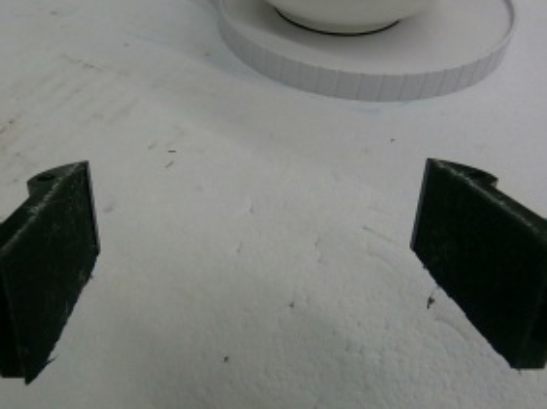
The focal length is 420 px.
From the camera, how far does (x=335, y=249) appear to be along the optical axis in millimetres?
154

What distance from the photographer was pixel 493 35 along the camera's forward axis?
0.766 feet

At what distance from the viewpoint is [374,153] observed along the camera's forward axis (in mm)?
188

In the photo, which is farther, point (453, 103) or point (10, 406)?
point (453, 103)

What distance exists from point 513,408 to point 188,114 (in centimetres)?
16.4

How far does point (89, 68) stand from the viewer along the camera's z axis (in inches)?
8.70

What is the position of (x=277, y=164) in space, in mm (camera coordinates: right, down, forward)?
(1, -17, 180)

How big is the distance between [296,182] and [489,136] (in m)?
0.092

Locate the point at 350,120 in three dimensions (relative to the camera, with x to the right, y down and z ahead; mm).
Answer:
(35, -39, 202)

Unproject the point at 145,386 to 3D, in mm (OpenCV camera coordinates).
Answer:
(-37, 53, 118)

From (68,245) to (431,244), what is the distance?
0.273ft

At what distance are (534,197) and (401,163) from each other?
51 millimetres

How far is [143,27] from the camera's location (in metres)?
0.250

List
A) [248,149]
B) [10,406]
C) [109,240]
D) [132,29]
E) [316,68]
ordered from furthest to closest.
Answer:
1. [132,29]
2. [316,68]
3. [248,149]
4. [109,240]
5. [10,406]

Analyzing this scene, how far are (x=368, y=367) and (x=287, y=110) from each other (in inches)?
4.81

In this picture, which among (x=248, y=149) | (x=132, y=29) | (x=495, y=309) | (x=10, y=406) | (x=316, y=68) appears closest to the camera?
(x=495, y=309)

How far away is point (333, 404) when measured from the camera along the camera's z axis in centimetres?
12.0

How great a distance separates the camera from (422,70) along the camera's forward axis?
8.22 inches

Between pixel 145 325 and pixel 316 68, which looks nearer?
pixel 145 325

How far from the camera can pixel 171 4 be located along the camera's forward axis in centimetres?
27.1

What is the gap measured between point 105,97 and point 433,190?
0.548ft

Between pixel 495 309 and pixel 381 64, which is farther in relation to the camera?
pixel 381 64

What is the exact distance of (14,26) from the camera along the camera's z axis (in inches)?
9.76
